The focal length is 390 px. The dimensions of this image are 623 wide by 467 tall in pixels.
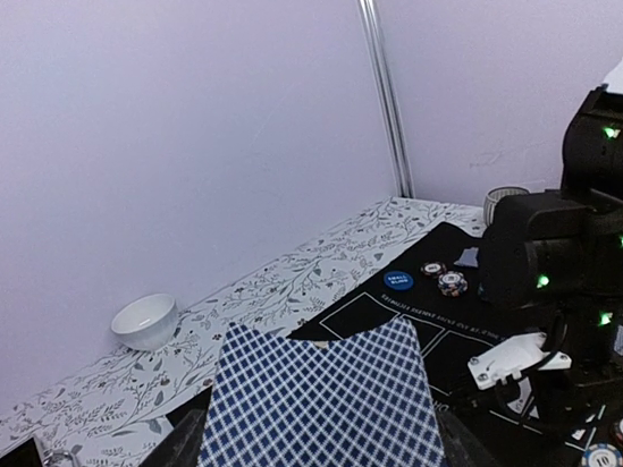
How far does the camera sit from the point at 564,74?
0.59m

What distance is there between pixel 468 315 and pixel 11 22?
32.49 inches

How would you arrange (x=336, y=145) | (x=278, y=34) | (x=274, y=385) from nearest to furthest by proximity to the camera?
1. (x=274, y=385)
2. (x=278, y=34)
3. (x=336, y=145)

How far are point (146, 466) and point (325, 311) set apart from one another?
0.51 meters

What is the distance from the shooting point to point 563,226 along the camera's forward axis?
0.644 ft

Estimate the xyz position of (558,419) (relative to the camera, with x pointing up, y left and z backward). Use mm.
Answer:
(-151, -199, -242)

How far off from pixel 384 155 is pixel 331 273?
423mm

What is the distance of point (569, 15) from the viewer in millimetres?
525

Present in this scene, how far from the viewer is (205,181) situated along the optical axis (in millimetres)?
694

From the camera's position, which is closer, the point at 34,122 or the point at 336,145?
the point at 34,122

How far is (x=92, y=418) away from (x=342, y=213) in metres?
0.68

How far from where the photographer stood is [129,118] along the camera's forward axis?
586 mm

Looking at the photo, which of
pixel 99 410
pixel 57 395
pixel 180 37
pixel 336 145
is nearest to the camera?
pixel 99 410

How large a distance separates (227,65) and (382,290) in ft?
1.64

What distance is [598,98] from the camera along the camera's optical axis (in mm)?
213

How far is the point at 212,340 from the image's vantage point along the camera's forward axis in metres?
0.59

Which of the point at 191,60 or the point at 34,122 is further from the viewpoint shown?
the point at 191,60

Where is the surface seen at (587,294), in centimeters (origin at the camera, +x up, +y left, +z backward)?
(-4.2, -19.1, -21.9)

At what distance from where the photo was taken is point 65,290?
556 millimetres

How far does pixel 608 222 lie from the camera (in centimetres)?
19.0

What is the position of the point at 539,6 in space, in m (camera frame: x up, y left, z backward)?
(0.436, -0.433, -0.561)

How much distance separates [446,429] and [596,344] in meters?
0.23

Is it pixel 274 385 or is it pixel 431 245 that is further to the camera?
pixel 431 245
